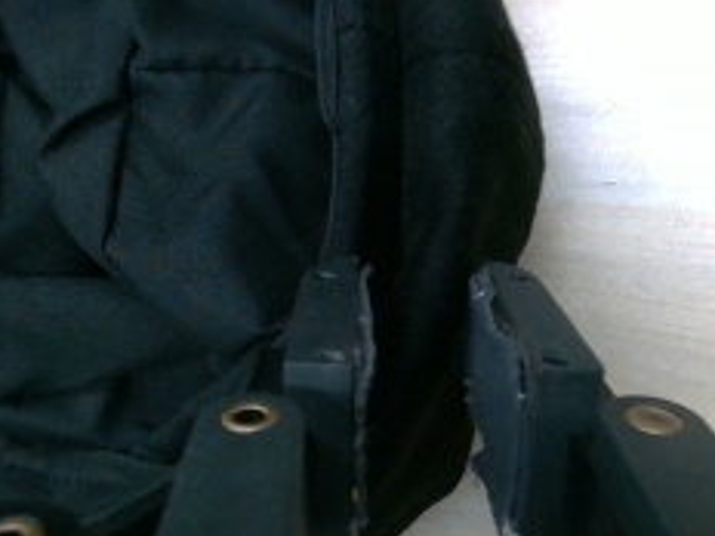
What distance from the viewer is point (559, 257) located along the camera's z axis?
15.7cm

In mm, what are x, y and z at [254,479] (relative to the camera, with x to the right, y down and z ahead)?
(-10, 20, 62)

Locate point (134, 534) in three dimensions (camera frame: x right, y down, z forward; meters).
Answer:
(-0.021, 0.025, 0.063)

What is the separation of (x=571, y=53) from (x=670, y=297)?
65 mm

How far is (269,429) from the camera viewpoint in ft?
0.228

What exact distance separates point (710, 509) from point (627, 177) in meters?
0.112

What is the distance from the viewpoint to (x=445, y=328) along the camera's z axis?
4.39 inches

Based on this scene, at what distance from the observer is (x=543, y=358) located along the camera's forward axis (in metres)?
0.075

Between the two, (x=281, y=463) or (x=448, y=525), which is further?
(x=448, y=525)

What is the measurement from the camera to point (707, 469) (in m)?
0.062

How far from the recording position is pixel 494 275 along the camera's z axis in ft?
0.327

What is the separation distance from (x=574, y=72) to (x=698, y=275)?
58 mm

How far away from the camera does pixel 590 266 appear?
0.506 feet

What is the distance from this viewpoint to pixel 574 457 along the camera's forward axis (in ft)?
0.243

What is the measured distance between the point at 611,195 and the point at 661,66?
3.4cm

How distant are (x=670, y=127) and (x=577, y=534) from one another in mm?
111

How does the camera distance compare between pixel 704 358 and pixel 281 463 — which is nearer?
pixel 281 463

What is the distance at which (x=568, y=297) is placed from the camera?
155 mm

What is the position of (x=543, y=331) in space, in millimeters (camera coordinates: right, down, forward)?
(23, 8, 82)
